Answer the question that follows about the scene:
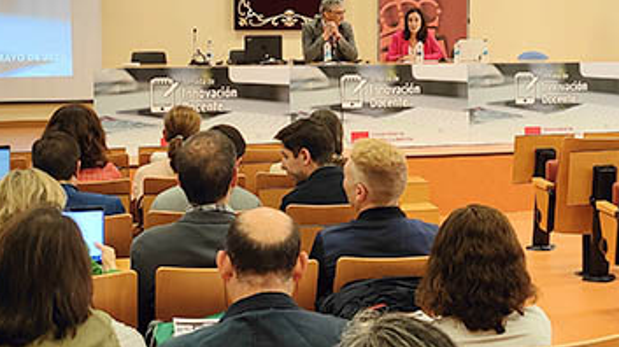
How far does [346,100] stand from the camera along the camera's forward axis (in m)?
8.98

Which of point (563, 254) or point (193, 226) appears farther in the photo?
point (563, 254)

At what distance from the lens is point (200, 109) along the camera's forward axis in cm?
879

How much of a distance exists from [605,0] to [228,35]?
185 inches

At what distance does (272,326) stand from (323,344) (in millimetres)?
124

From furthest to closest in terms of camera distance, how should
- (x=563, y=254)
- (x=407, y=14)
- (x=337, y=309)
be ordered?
1. (x=407, y=14)
2. (x=563, y=254)
3. (x=337, y=309)

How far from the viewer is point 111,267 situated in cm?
387

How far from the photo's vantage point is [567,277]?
271 inches

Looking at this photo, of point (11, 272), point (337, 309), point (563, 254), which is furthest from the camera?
point (563, 254)

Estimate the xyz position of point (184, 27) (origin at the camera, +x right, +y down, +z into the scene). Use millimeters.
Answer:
(-1363, -1622, 12613)

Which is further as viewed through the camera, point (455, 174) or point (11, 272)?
point (455, 174)

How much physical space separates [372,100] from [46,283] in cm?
664

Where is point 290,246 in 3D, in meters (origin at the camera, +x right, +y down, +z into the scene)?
(-0.04, 0.18, 2.72)

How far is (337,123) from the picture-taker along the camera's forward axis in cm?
557

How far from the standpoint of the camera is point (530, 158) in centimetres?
769

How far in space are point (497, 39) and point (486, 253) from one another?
11.0 m

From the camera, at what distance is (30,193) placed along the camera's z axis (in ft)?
12.0

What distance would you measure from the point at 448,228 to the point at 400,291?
0.69 meters

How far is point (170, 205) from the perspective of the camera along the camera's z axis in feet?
16.0

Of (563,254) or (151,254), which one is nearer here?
(151,254)

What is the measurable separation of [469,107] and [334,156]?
402 centimetres

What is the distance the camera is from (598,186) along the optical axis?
256 inches

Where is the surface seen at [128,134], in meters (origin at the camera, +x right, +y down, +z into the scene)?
(-1.36, -0.30, 8.69)
